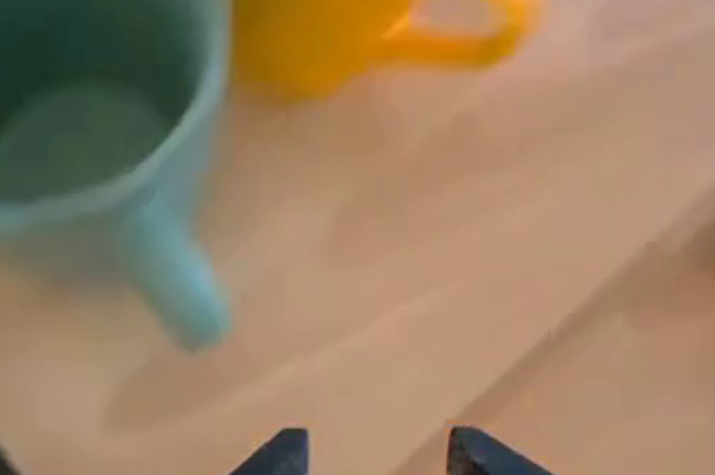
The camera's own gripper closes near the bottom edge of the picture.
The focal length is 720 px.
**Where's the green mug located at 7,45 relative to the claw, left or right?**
Left.

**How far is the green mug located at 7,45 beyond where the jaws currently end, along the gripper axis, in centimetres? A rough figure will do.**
12 centimetres.

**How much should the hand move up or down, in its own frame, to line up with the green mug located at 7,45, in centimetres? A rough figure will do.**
Up by 6 centimetres.

